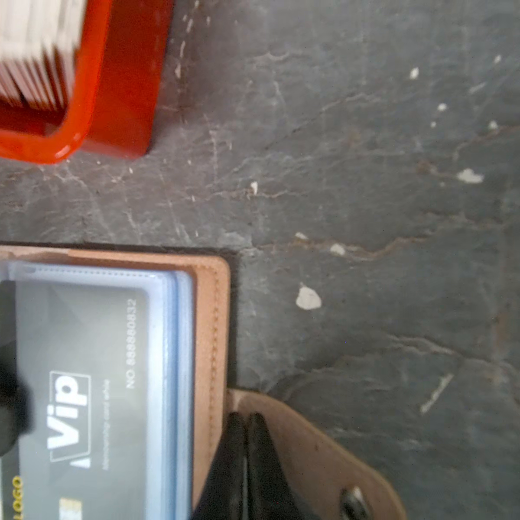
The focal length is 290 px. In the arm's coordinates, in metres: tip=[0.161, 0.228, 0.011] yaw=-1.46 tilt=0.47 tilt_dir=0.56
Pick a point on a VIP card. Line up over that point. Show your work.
VIP card: at (82, 360)
Going straight down, the gripper lands at: (245, 419)
Error right in the image ≈ -0.051 m
Error up in the image ≈ 0.020 m
Image right, in the arm's axes = (cos(yaw), sin(yaw)) = (cos(-1.46), sin(-1.46)) = (0.111, -0.994)
Image up, in the arm's axes = (-sin(yaw), cos(yaw)) = (0.994, 0.111)
Move = error right · image right + error up · image up = -0.051 · (0.111, -0.994) + 0.020 · (0.994, 0.111) = (0.014, 0.053) m
Target = tip + move = (0.161, 0.228) + (0.014, 0.053) = (0.175, 0.281) m
Length of the move = √(0.014² + 0.053²) = 0.055 m
Lined up already (within 0.02 m)? 0.055 ≥ 0.02, so no
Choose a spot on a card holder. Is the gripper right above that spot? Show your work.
Card holder: at (212, 325)
Going straight down, the gripper lands at: (245, 419)
Error right in the image ≈ -0.009 m
Error up in the image ≈ 0.031 m
Image right, in the arm's axes = (cos(yaw), sin(yaw)) = (cos(-1.46), sin(-1.46)) = (0.111, -0.994)
Image up, in the arm's axes = (-sin(yaw), cos(yaw)) = (0.994, 0.111)
Move = error right · image right + error up · image up = -0.009 · (0.111, -0.994) + 0.031 · (0.994, 0.111) = (0.030, 0.012) m
Target = tip + move = (0.161, 0.228) + (0.030, 0.012) = (0.191, 0.240) m
Length of the move = √(0.030² + 0.012²) = 0.032 m
Lined up (within 0.02 m)? 0.032 ≥ 0.02, so no
